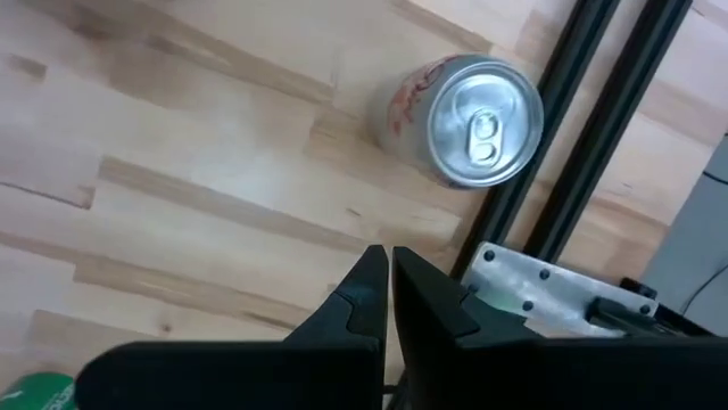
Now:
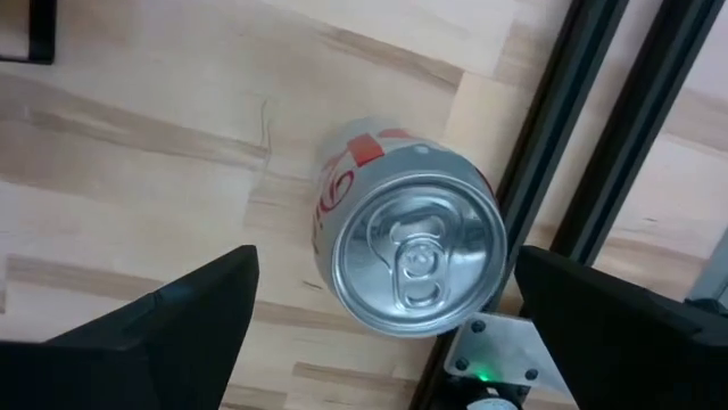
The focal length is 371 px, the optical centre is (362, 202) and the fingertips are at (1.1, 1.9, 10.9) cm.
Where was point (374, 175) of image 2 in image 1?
[463, 64]
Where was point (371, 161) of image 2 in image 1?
[455, 61]
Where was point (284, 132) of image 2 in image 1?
[349, 76]
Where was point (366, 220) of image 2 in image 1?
[452, 95]
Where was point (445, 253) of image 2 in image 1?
[502, 123]
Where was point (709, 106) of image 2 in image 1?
[672, 94]
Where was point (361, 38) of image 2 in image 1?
[418, 7]
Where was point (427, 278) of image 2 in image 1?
[489, 141]
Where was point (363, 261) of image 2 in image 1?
[447, 126]
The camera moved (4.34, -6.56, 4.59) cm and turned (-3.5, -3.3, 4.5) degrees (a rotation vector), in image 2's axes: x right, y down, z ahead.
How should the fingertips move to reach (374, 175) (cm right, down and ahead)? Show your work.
Match in image 1: (463, 64)
Lens distortion: small
Corrected for the turn = (463, 64) rotated by (3.5, 3.3, -4.5) degrees = (477, 26)
Disparity in y = 26 - 175 = -149 px
Pixels from centre = 26 - 202 = -176 px
Depth = (focal length × move down - pixels from centre × move ahead) / disparity = (371 × (-6.56) - (-176) × 4.59) / (-149) = (-2433.76 - (-807.84)) / (-149) = -1625.92 / (-149) = 10.9 cm
Right of the camera = (x - centre x) × depth / focal length = (374 - 362) × 10.9 / 371 = 0.4 cm
Down from the camera = (y - centre y) × depth / focal length = (175 - 202) × 10.9 / 371 = -0.8 cm
Offset = (right, down, depth) - fingertips = (0.4, -0.8, 10.9) - (1.1, 1.9, 10.9) = (-0.7, -2.7, 0.0) cm
Between the fingers? no
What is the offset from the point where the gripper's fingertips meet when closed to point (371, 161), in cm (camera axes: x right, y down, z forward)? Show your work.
Match in image 1: (455, 61)
Lens distortion: small
Corrected for the turn = (455, 61) rotated by (3.5, 3.3, -4.5) degrees = (468, 24)
Disparity in y = 24 - 161 = -137 px
Pixels from centre = 24 - 202 = -178 px
Depth = (focal length × move down - pixels from centre × move ahead) / disparity = (371 × (-6.56) - (-178) × 4.59) / (-137) = (-2433.76 - (-817.02)) / (-137) = -1616.74 / (-137) = 11.8 cm
Right of the camera = (x - centre x) × depth / focal length = (371 - 362) × 11.8 / 371 = 0.3 cm
Down from the camera = (y - centre y) × depth / focal length = (161 - 202) × 11.8 / 371 = -1.3 cm
Offset = (right, down, depth) - fingertips = (0.3, -1.3, 11.8) - (1.1, 1.9, 10.9) = (-0.8, -3.2, 0.9) cm
Between the fingers? no
